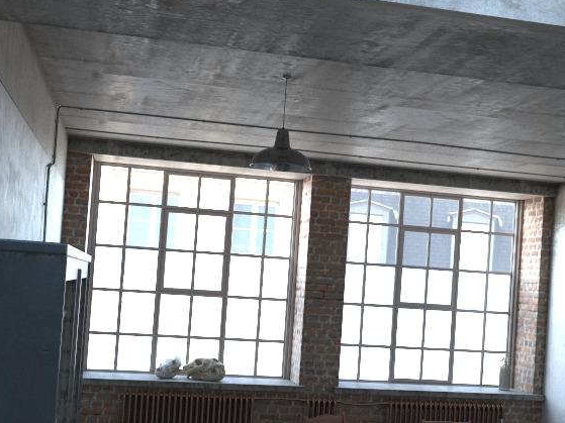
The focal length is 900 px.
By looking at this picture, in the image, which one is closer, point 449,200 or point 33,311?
point 33,311

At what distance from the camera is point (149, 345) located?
1251cm

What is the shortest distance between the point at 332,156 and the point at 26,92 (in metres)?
5.57

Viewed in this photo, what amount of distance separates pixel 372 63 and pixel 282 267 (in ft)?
27.0

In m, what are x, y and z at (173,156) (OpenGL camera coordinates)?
(-1.42, 0.71, -11.86)

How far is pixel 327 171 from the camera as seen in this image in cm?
1221

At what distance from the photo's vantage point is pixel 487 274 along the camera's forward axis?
13.4 meters

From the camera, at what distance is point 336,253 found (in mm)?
12253

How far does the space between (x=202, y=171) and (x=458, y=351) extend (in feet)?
15.3

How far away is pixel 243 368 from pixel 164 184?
9.30 ft

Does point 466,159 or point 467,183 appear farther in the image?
point 467,183

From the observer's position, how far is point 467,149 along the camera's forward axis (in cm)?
1042

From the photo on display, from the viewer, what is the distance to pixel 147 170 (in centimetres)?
1266

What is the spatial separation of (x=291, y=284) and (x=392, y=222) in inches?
70.3

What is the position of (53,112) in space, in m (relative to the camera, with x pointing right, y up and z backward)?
(-2.29, 0.99, -9.18)

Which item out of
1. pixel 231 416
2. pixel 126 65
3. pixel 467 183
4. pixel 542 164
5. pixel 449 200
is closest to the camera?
pixel 126 65

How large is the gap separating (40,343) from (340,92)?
207 inches

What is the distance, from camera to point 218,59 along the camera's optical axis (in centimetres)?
700

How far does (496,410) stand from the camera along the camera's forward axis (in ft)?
40.4

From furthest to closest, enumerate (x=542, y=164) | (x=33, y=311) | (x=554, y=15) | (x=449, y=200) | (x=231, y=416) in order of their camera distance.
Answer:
(x=449, y=200) → (x=231, y=416) → (x=542, y=164) → (x=554, y=15) → (x=33, y=311)

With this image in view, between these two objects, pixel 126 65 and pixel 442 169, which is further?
pixel 442 169

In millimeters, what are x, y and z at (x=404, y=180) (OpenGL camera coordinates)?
(1700, 434, -12399)

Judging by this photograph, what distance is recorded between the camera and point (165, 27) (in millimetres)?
4488
